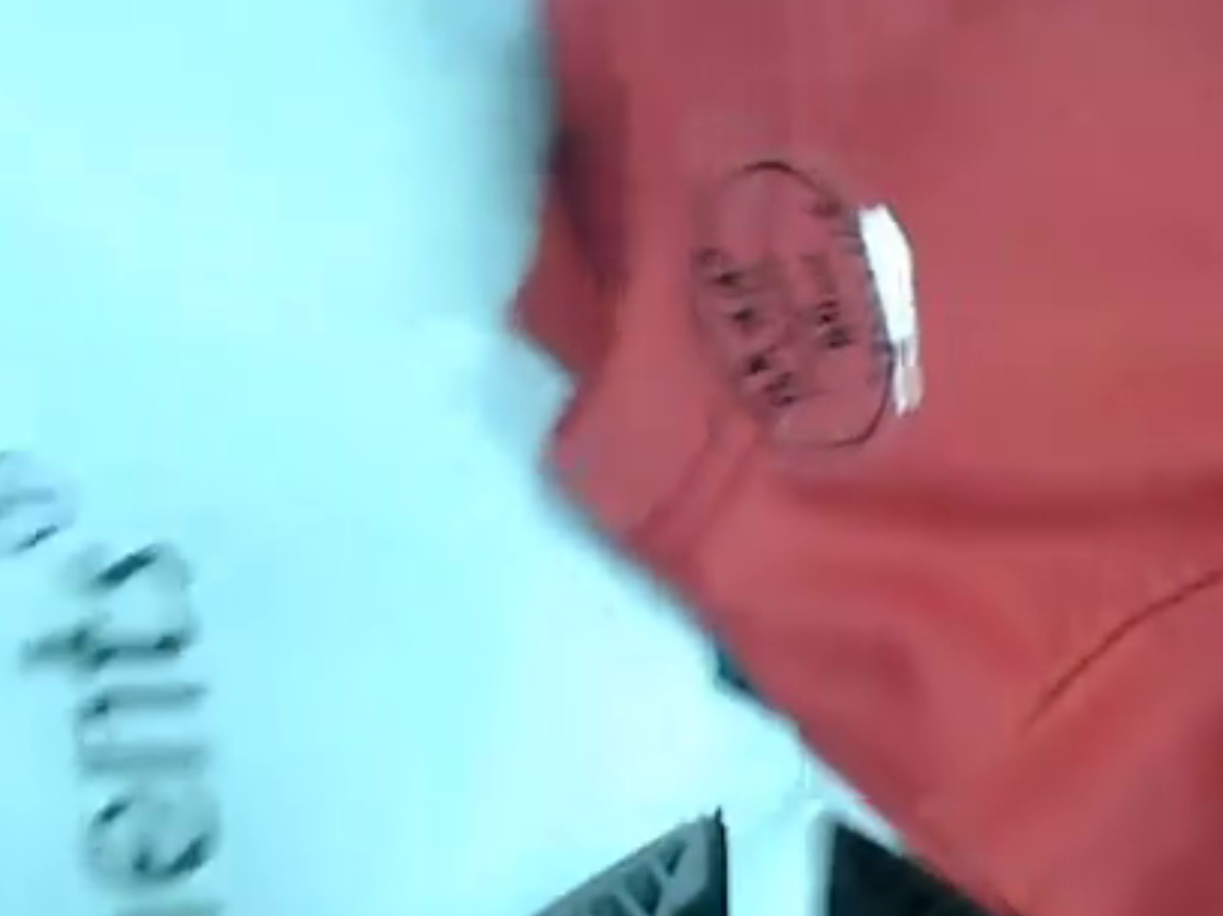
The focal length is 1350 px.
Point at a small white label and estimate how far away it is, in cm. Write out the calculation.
Location: (887, 307)
Endpoints: (878, 205), (916, 402)
Span in pixels = sqrt((916 - 878)**2 + (402 - 205)**2) = 201 px
Real span ~ 2.8 cm
Distance from the camera = focal length * real span / span in pixels = 1350 * 2.8 / 201 = 18.8 cm
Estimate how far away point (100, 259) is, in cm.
17.5
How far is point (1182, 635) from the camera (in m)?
0.212
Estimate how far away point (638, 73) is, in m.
0.178
